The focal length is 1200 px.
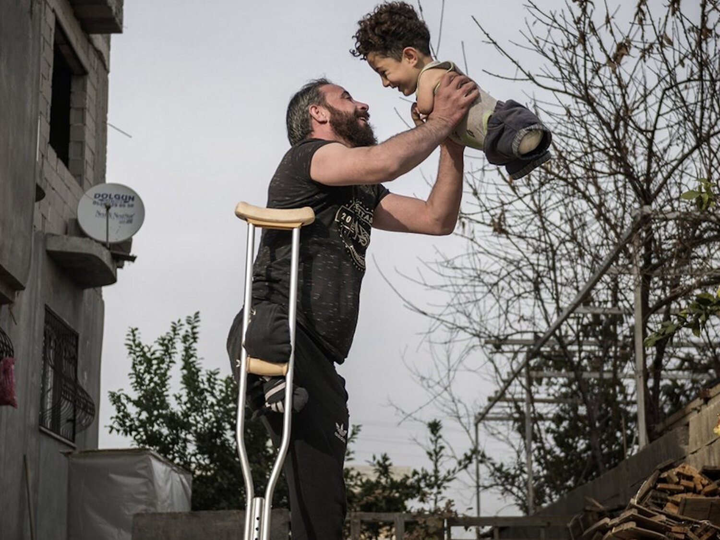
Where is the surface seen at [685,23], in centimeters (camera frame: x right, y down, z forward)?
(227, -172, 839)

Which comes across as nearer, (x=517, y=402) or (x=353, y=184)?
(x=353, y=184)

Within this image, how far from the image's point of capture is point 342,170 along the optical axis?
325 cm

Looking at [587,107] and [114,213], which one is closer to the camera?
[587,107]

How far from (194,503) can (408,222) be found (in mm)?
10550

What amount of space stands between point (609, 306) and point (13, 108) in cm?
582

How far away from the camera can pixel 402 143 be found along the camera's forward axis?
317 cm

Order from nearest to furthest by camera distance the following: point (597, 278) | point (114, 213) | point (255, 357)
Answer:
point (255, 357) → point (597, 278) → point (114, 213)

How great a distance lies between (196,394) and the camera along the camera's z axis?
14055mm

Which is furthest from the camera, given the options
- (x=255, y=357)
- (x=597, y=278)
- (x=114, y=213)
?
(x=114, y=213)

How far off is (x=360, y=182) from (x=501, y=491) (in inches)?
485

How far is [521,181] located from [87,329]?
5.37m

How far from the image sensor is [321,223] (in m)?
3.37

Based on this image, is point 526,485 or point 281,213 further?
point 526,485

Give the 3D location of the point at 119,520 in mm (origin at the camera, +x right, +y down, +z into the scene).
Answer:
(-2008, 2090, 10031)

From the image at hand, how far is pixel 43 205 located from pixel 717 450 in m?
7.42

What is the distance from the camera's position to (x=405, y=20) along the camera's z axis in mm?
3438

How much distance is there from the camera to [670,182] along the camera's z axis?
1008 centimetres

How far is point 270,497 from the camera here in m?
2.88

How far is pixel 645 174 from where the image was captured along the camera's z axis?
32.3 ft

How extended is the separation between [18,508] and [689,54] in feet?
21.9

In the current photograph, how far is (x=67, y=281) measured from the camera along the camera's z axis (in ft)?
40.8

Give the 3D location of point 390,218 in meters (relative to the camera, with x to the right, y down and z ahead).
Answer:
(0.10, -0.16, 3.74)
